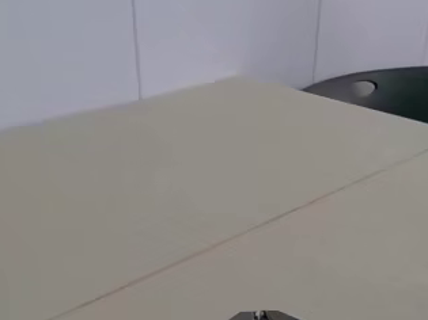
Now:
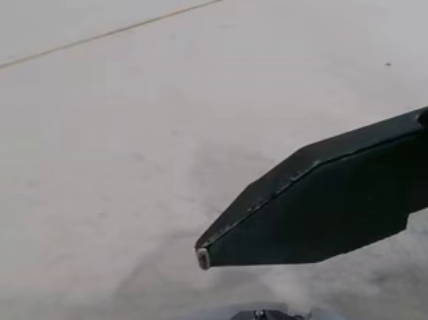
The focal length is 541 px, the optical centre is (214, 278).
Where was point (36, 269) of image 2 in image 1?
out of view
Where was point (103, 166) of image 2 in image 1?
out of view
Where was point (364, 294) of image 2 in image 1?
out of view
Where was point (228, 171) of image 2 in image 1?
out of view
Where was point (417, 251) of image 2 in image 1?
out of view
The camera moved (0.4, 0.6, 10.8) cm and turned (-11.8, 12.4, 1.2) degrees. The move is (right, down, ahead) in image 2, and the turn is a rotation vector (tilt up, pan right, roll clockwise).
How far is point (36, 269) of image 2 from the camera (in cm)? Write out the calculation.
In image 1: out of view, so can't triangulate
Depth by eye ≈ 17.8 cm
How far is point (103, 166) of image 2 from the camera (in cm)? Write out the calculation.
In image 1: out of view, so can't triangulate
Depth by eye ≈ 21.7 cm
